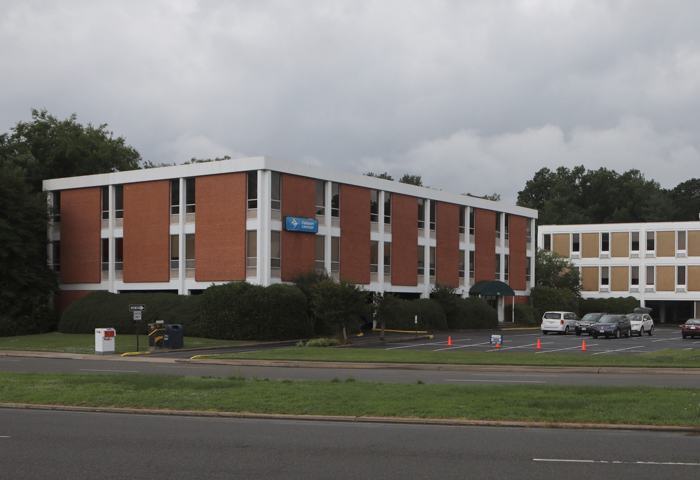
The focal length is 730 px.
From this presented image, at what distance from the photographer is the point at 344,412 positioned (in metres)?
13.4

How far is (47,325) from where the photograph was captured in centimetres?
4884

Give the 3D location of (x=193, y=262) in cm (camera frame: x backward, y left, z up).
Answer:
(-4684, 1004, -141)

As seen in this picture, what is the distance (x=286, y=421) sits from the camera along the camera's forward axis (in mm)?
13062

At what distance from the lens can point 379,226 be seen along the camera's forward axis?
52938 millimetres

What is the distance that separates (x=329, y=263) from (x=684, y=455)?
39.1 metres

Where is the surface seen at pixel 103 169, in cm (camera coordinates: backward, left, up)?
(-6525, 2197, 628)

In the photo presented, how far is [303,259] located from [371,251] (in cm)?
745

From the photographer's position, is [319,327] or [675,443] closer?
[675,443]

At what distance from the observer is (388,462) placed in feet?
30.7

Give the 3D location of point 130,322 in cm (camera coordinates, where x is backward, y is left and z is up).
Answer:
(-4419, 1326, -498)

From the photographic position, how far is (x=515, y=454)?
32.2 ft

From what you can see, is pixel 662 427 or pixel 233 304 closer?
pixel 662 427

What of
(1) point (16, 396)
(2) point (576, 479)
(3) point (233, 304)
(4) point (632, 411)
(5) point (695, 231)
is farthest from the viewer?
(5) point (695, 231)

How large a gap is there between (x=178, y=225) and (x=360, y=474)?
40.4 metres

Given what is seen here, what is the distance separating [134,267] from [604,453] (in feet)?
142

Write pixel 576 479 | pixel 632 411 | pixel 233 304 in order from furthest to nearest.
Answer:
pixel 233 304, pixel 632 411, pixel 576 479

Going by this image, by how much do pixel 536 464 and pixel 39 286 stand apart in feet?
149

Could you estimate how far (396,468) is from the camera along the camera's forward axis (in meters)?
9.04

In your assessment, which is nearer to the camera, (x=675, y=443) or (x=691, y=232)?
(x=675, y=443)

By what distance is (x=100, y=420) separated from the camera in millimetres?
13234

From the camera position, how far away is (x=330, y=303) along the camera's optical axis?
38.3 metres

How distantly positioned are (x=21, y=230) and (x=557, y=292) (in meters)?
45.2
